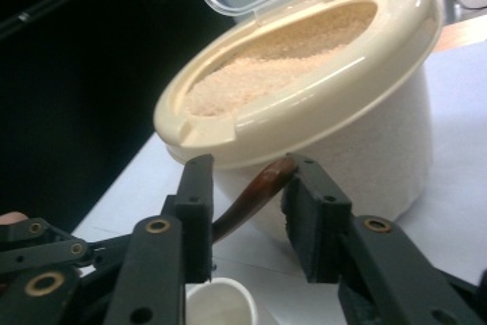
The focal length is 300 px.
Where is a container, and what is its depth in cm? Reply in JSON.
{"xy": [337, 110], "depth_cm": 13.6}
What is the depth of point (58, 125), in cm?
106.0
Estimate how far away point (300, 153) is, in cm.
15.6
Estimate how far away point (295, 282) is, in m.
0.23
